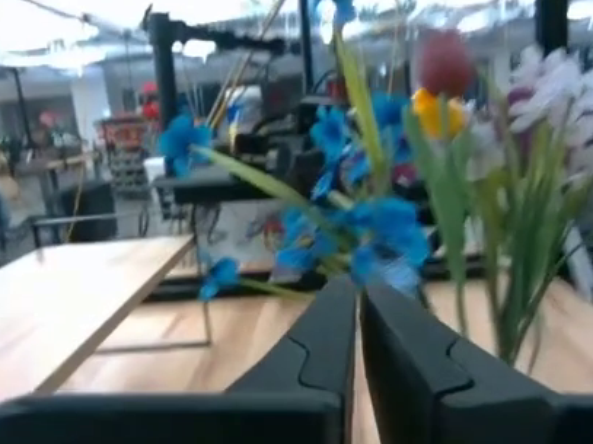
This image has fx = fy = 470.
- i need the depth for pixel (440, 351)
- 6.8 centimeters.
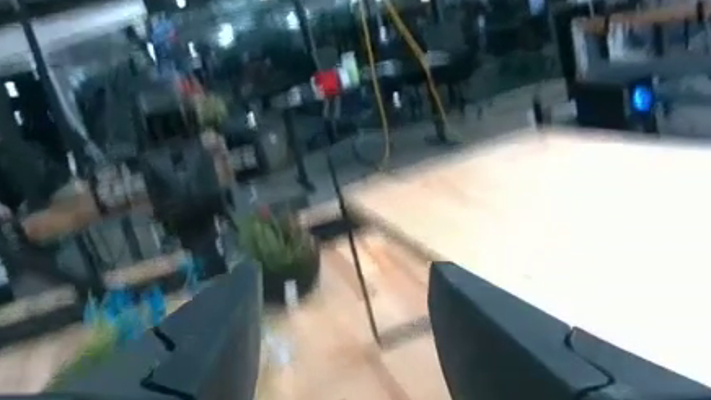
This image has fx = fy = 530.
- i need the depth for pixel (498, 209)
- 32.9 centimeters.
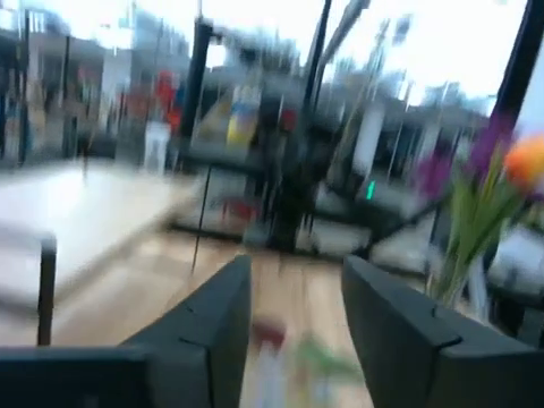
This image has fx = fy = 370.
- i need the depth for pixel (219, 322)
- 6.5 centimeters.
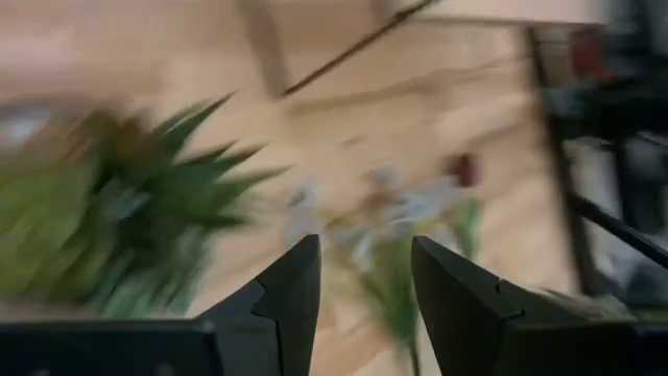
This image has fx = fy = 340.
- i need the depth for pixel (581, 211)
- 66.2 centimeters.
